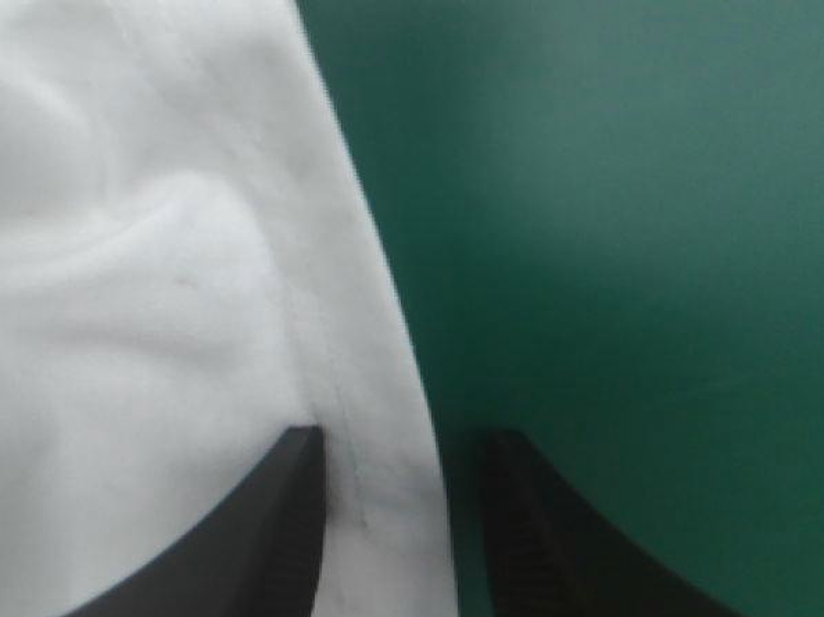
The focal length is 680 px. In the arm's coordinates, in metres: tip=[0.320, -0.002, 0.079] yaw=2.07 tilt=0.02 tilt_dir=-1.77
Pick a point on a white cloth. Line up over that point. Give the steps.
White cloth: at (174, 294)
Where the gripper would land: (404, 480)
Offset right in the image ≈ -0.037 m
Offset up in the image ≈ 0.035 m
Image right, in the arm's axes = (cos(yaw), sin(yaw)) = (cos(2.07), sin(2.07)) = (-0.479, 0.878)
Image up, in the arm's axes = (-sin(yaw), cos(yaw)) = (-0.878, -0.479)
Move = offset right * image right + offset up * image up = -0.037 * (-0.479, 0.878) + 0.035 * (-0.878, -0.479) = (-0.013, -0.049) m
Goal = tip + move = (0.320, -0.002) + (-0.013, -0.049) = (0.307, -0.051) m
Distance to move = sqrt((-0.013)^2 + (-0.049)^2) = 0.051 m
Lined up already (within 0.02 m)? 0.051 >= 0.02, so no
